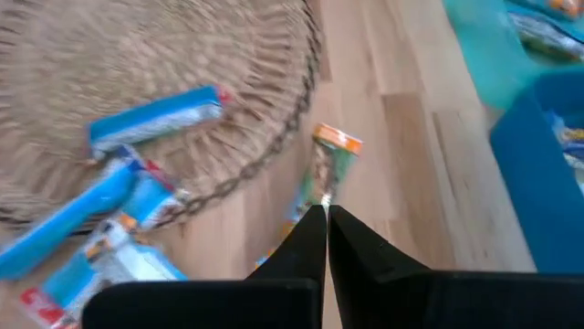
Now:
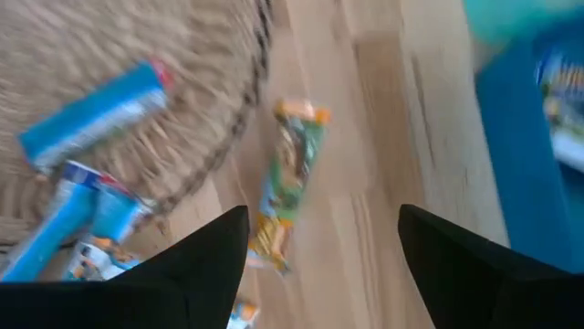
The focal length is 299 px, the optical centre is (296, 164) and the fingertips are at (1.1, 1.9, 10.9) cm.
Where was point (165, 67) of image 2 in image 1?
[225, 90]
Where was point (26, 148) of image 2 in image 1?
[92, 132]
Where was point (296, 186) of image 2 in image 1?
[324, 199]
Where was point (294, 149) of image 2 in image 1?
[325, 165]
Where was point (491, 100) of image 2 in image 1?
[506, 149]
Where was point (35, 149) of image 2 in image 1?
[98, 133]
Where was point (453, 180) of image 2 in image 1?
[478, 224]
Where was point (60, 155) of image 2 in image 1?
[116, 144]
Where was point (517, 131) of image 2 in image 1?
[535, 170]
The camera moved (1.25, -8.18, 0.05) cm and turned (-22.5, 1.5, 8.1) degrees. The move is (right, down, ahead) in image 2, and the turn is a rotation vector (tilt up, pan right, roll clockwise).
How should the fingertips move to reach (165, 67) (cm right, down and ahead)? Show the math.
Match in image 1: (225, 90)
Lens distortion: small
Corrected for the turn = (225, 90) rotated by (22.5, -1.5, -8.1) degrees = (180, -42)
Shift in y = -42 − 67 = -109 px
Pixels from centre = -42 − 164 = -206 px
Depth = (focal length × move down − pixels from centre × move ahead) ÷ shift = (299 × (-8.18) − (-206) × 0.05) ÷ (-109) = (-2445.82 − (-10.3)) ÷ (-109) = -2435.52 ÷ (-109) = 22.3 cm
Right of the camera ≈ -9.9 cm
Down from the camera ≈ -7.4 cm
From the fingertips = (right, down, depth) − fingertips = (-9.9, -7.4, 22.3) − (1.1, 1.9, 10.9) = (-11.0, -9.3, 11.4) cm
Between the fingers? no
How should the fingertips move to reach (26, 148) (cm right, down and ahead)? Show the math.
Match in image 1: (92, 132)
Lens distortion: small
Corrected for the turn = (92, 132) rotated by (22.5, -1.5, -8.1) degrees = (45, 35)
Shift in y = 35 − 148 = -113 px
Pixels from centre = 35 − 164 = -129 px
Depth = (focal length × move down − pixels from centre × move ahead) ÷ shift = (299 × (-8.18) − (-129) × 0.05) ÷ (-113) = (-2445.82 − (-6.45)) ÷ (-113) = -2439.37 ÷ (-113) = 21.6 cm
Right of the camera ≈ -19.8 cm
Down from the camera ≈ -1.2 cm
From the fingertips = (right, down, depth) − fingertips = (-19.8, -1.2, 21.6) − (1.1, 1.9, 10.9) = (-20.9, -3.1, 10.7) cm
Between the fingers? no
